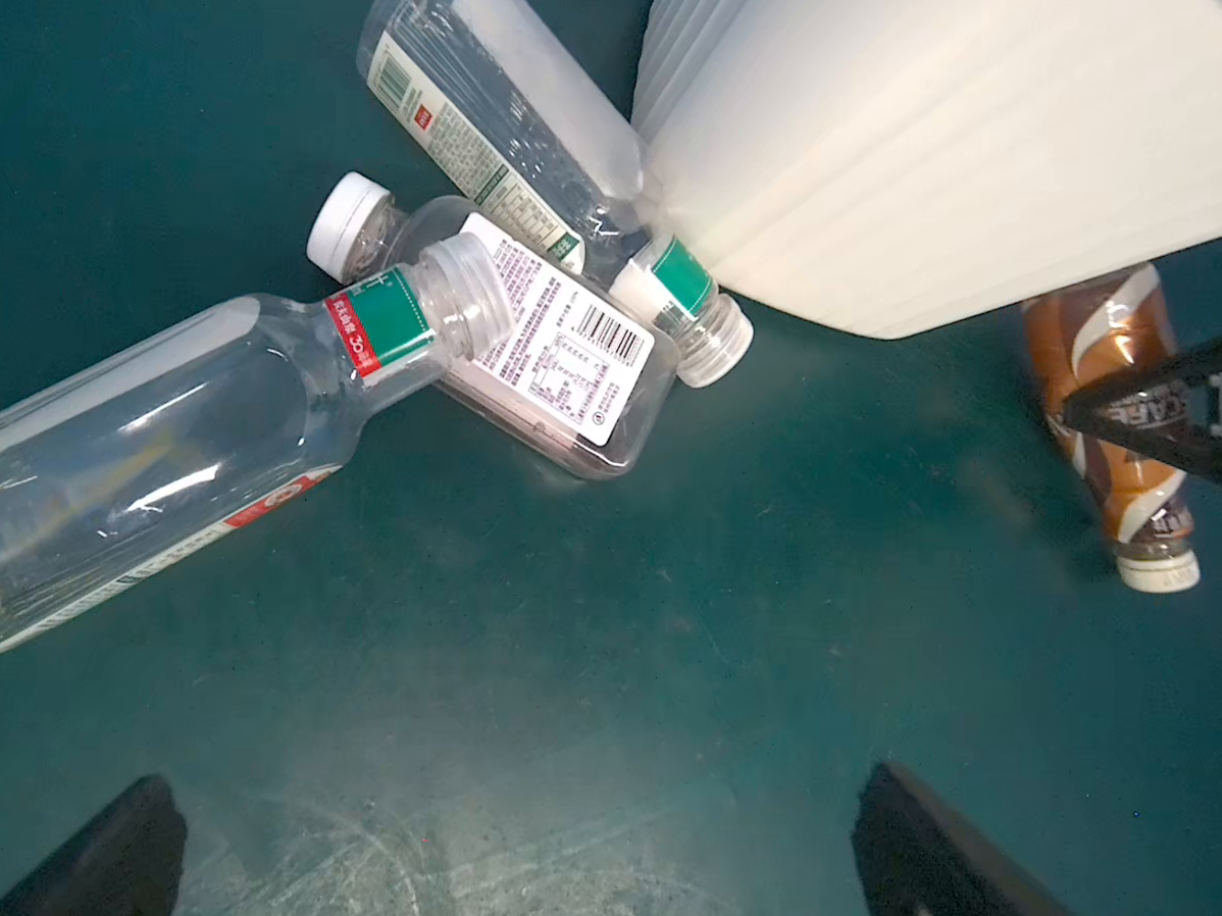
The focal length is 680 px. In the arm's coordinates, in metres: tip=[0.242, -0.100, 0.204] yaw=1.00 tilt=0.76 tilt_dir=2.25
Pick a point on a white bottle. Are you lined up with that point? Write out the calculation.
White bottle: pixel (52, 505)
Where the gripper would land if lowered vertically: (367, 663)
Gap right in the image ≈ -0.098 m
Gap up in the image ≈ 0.050 m
Image right, in the arm's axes = (cos(yaw), sin(yaw)) = (cos(1.00), sin(1.00)) = (0.540, 0.841)
Image up, in the arm's axes = (-sin(yaw), cos(yaw)) = (-0.841, 0.540)
Move = gap right * image right + gap up * image up = -0.098 * (0.540, 0.841) + 0.050 * (-0.841, 0.540) = (-0.095, -0.055) m
New position = tip + move = (0.242, -0.100) + (-0.095, -0.055) = (0.147, -0.155) m
Distance to move = sqrt((-0.095)^2 + (-0.055)^2) = 0.110 m
Lined up (within 0.02 m)? 0.110 >= 0.02, so no
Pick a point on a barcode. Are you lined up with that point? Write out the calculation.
Barcode: pixel (603, 331)
Where the gripper would land if lowered vertically: (367, 663)
Gap right in the image ≈ 0.087 m
Gap up in the image ≈ 0.124 m
Image right, in the arm's axes = (cos(yaw), sin(yaw)) = (cos(1.00), sin(1.00)) = (0.540, 0.841)
Image up, in the arm's axes = (-sin(yaw), cos(yaw)) = (-0.841, 0.540)
Move = gap right * image right + gap up * image up = 0.087 * (0.540, 0.841) + 0.124 * (-0.841, 0.540) = (-0.057, 0.140) m
New position = tip + move = (0.242, -0.100) + (-0.057, 0.140) = (0.185, 0.040) m
Distance to move = sqrt((-0.057)^2 + 0.140^2) = 0.151 m
Lined up (within 0.02 m)? 0.151 >= 0.02, so no
